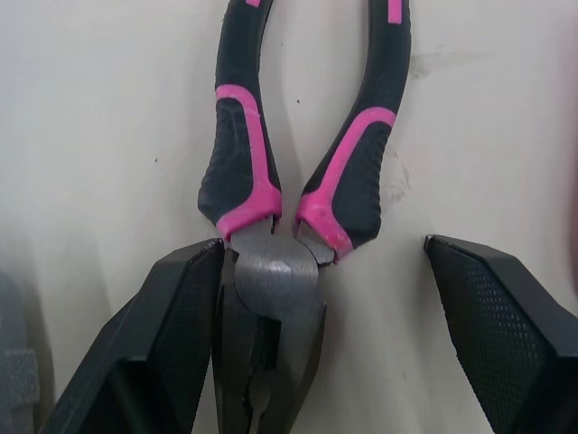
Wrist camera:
Operator: Who's farther from the camera here, the spot at [476, 388] or the spot at [364, 416]? Tell me briefly.
Robot: The spot at [364, 416].
Operator: How far away from the viewer does the spot at [223, 187] sit? Tell me briefly.
Robot: Close to 96 mm.
Operator: Between the spot at [223, 187] and the spot at [364, 416], what's the distance? Tell me briefly.
Robot: I get 74 mm.
Operator: Estimate the distance that separates the spot at [116, 193] and the spot at [476, 388]. Tell me briefly.
Robot: Straight line: 113 mm.
Operator: Quick one: depth of the spot at [396, 151]? Tell me briefly.
Robot: Close to 117 mm.
Operator: Length of the straight line joining the spot at [396, 151] and the spot at [229, 41]? Tell me briefly.
Robot: About 63 mm.
